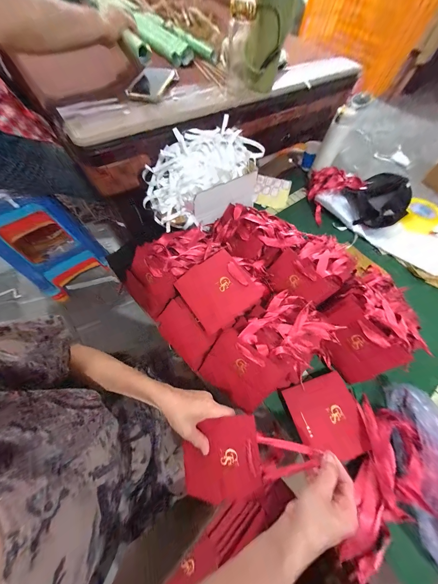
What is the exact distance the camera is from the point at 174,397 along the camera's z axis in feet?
1.069

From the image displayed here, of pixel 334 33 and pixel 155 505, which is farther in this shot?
pixel 334 33

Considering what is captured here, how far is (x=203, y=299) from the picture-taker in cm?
40.3

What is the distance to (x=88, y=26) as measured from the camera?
1.364 feet

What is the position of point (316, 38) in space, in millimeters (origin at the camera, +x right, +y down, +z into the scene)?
(697, -1816, 1357)

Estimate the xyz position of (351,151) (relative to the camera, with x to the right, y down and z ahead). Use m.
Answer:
(1.205, -1.276, 1.725)

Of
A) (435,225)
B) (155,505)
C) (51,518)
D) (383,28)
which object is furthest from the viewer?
(383,28)

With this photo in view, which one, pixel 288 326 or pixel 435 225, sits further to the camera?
pixel 435 225

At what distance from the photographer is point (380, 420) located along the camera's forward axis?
1.249 feet

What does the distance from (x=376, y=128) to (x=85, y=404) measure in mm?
2862

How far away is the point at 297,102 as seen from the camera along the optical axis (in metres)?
0.576

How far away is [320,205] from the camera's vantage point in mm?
655

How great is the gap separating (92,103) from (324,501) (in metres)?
0.845

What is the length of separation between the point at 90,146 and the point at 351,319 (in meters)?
0.657

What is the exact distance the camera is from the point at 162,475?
419mm

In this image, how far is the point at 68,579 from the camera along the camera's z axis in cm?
18.5

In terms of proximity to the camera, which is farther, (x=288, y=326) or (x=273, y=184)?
(x=273, y=184)

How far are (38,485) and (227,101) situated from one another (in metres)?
0.776

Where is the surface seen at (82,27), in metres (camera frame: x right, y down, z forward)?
(-0.298, -0.578, 0.413)

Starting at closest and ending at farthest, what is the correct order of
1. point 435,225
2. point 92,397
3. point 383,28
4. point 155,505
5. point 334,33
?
point 92,397 → point 155,505 → point 435,225 → point 383,28 → point 334,33

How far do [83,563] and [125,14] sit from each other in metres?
0.958

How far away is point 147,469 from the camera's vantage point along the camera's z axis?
1.398 feet

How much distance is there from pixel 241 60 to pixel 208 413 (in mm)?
807
